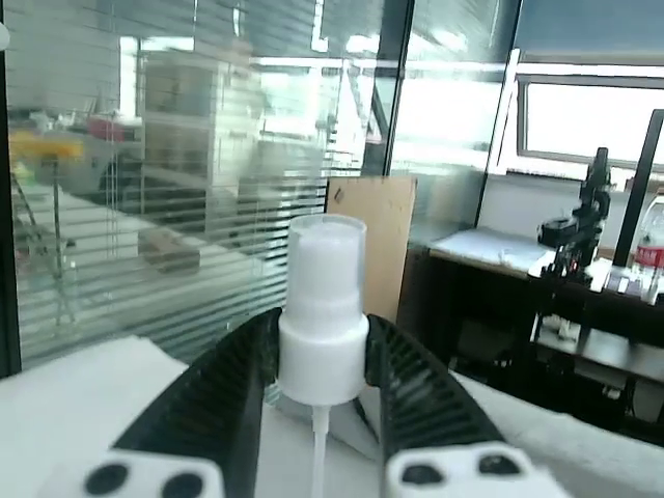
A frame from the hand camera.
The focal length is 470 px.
[request] how much farther is the point at 641,227 compared to the point at 553,343
A) 0.17 m
B) 0.08 m
C) 0.04 m
[reply] A
[request] The point at 559,283 and the point at 199,285: which one is nearer to the camera?
A) the point at 559,283
B) the point at 199,285
[reply] B
[request] Which is closer to the camera if you compare the point at 34,367 and the point at 633,310?
A) the point at 633,310
B) the point at 34,367
[reply] B
